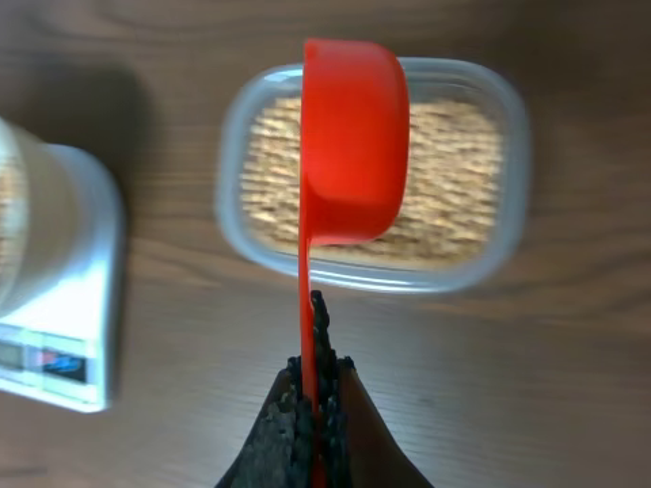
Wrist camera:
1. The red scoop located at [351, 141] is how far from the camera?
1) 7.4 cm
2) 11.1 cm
2
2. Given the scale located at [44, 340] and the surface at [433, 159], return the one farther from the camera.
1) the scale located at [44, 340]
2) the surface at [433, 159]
1
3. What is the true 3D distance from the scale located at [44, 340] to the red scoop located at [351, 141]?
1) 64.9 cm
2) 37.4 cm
2
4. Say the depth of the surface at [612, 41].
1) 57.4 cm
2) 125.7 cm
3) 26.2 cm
3
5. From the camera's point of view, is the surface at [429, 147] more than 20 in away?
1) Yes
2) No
2
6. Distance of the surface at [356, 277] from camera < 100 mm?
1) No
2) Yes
1
